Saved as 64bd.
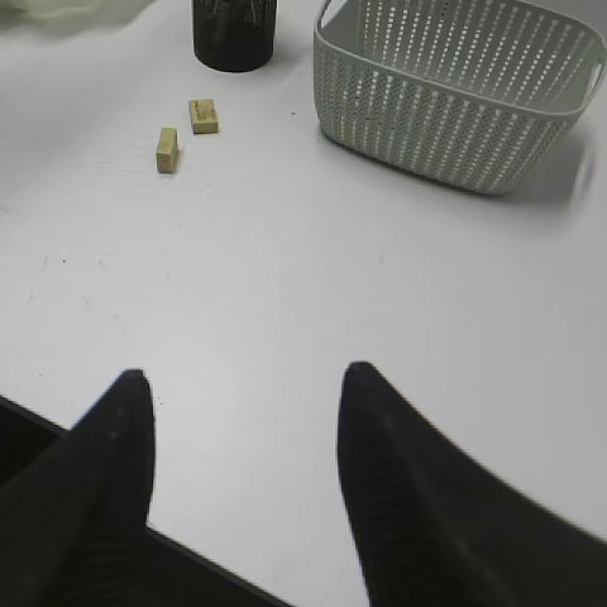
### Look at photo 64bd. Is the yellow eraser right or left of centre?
left

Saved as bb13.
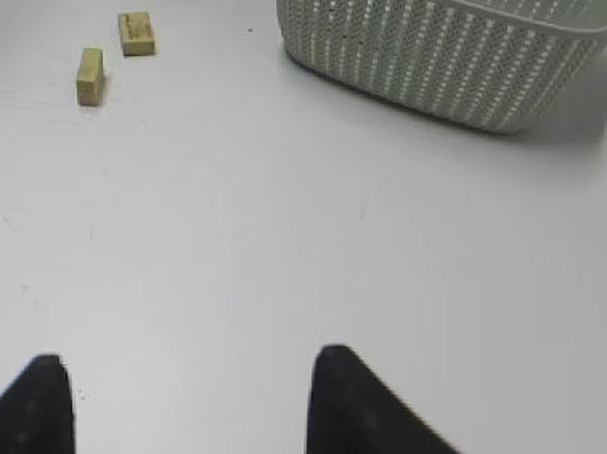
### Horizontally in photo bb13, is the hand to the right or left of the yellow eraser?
right

